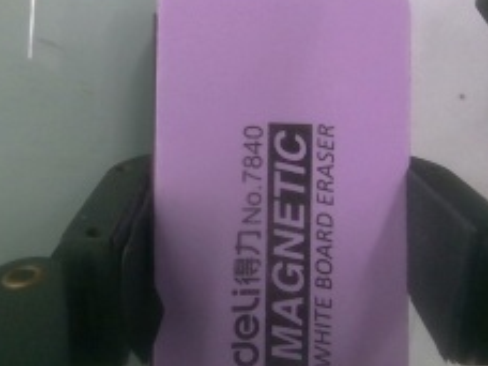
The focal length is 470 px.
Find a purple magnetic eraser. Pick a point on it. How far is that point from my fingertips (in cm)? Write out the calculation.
Where the fingertips would meet: at (268, 191), depth ≈ 11.4 cm
Purple magnetic eraser: at (281, 150), depth ≈ 8.3 cm
Ahead = object depth - fingertip depth = 8.3 - 11.4 = -3.1 cm
Right of the fingertips ≈ 0.0 cm
Down from the fingertips ≈ -0.9 cm
Total distance = √(ahead² + right² + down²) = √((-3.1)² + 0.0² + (-0.9)²) = 3.2 cm
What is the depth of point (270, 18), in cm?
8.6
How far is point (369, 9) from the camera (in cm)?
8.8
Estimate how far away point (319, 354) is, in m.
0.081
